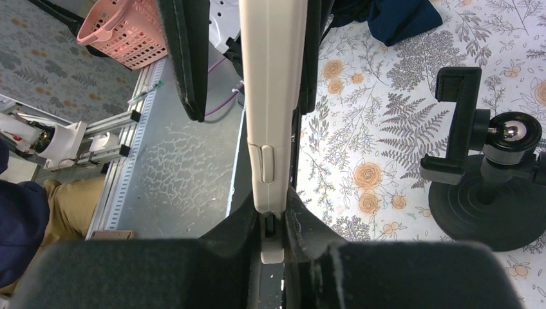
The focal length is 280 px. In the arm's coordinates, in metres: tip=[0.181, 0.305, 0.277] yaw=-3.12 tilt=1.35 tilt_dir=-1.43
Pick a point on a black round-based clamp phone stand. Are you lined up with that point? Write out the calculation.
Black round-based clamp phone stand: at (488, 191)
Where the gripper would land if it went straight down: (379, 249)
Offset right in the image ≈ 0.128 m
Offset up in the image ≈ 0.044 m
Image right, in the arm's axes = (cos(yaw), sin(yaw)) = (cos(-3.12), sin(-3.12)) = (-1.000, -0.022)
Image up, in the arm's axes = (-sin(yaw), cos(yaw)) = (0.022, -1.000)
Move = offset right × image right + offset up × image up = 0.128 × (-1.000, -0.022) + 0.044 × (0.022, -1.000) = (-0.127, -0.047) m
New position = tip + move = (0.181, 0.305) + (-0.127, -0.047) = (0.054, 0.258) m
Length of the move = √((-0.127)² + (-0.047)²) = 0.135 m
Lined up (within 0.02 m)? 0.135 ≥ 0.02, so no
